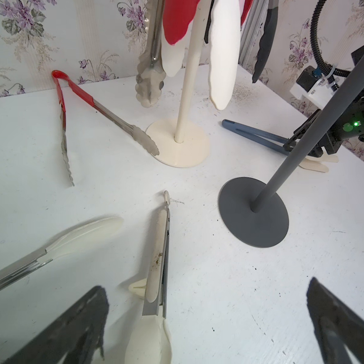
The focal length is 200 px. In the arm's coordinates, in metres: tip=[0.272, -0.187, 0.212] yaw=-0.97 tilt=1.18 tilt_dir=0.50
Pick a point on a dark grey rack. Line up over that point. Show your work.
Dark grey rack: at (294, 157)
Spot straight below the gripper: (170, 337)
Offset right in the image ≈ 0.131 m
Offset up in the image ≈ 0.172 m
Image right, in the arm's axes = (cos(yaw), sin(yaw)) = (cos(-0.97), sin(-0.97)) = (0.565, -0.825)
Image up, in the arm's axes = (-sin(yaw), cos(yaw)) = (0.825, 0.565)
Move = offset right · image right + offset up · image up = 0.131 · (0.565, -0.825) + 0.172 · (0.825, 0.565) = (0.216, -0.011) m
New position = tip + move = (0.272, -0.187) + (0.216, -0.011) = (0.488, -0.198) m
Distance to move = √(0.216² + (-0.011)²) = 0.216 m
Lined up before the move (within 0.02 m)? 0.216 ≥ 0.02, so no
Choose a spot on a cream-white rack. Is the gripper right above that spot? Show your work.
Cream-white rack: at (188, 94)
Spot straight below the gripper: (170, 337)
Offset right in the image ≈ -0.016 m (measured in the arm's xy plane; from this camera angle, the point appears right of the landing spot)
Offset up in the image ≈ 0.306 m
Image right, in the arm's axes = (cos(yaw), sin(yaw)) = (cos(-0.97), sin(-0.97)) = (0.565, -0.825)
Image up, in the arm's axes = (-sin(yaw), cos(yaw)) = (0.825, 0.565)
Move = offset right · image right + offset up · image up = -0.016 · (0.565, -0.825) + 0.306 · (0.825, 0.565) = (0.243, 0.186) m
New position = tip + move = (0.272, -0.187) + (0.243, 0.186) = (0.515, -0.001) m
Distance to move = √(0.243² + 0.186²) = 0.306 m
Lined up (within 0.02 m)? 0.306 ≥ 0.02, so no
